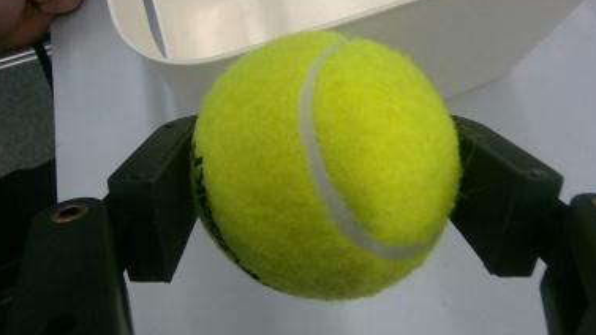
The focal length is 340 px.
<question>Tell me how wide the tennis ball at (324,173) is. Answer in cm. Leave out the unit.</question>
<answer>6.1</answer>
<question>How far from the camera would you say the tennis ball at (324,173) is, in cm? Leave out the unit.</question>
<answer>6.5</answer>
